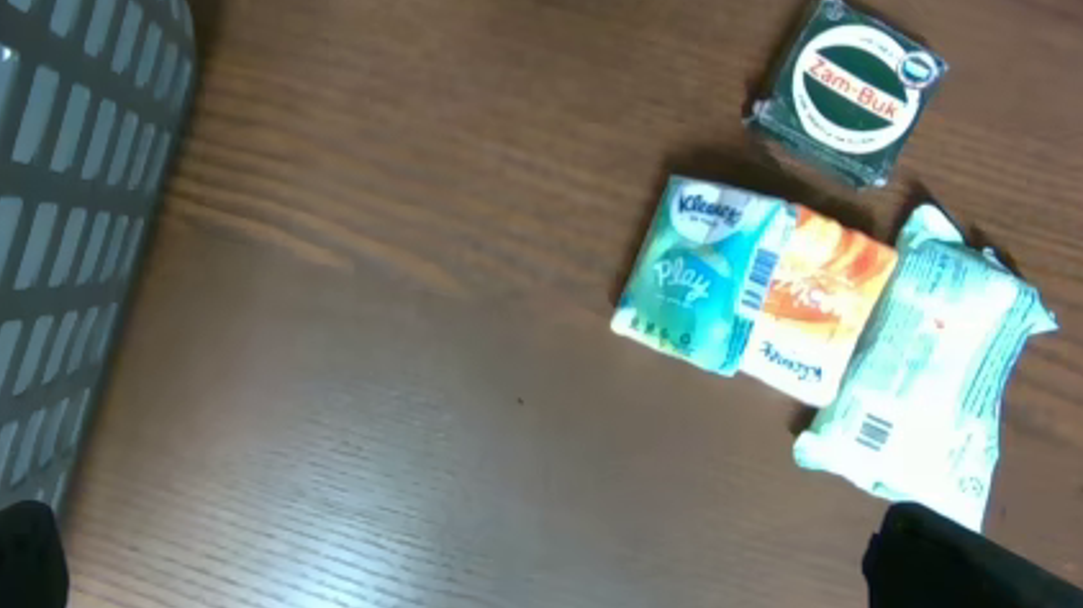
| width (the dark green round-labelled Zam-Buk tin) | 6.4 centimetres |
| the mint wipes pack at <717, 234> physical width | 5.3 centimetres |
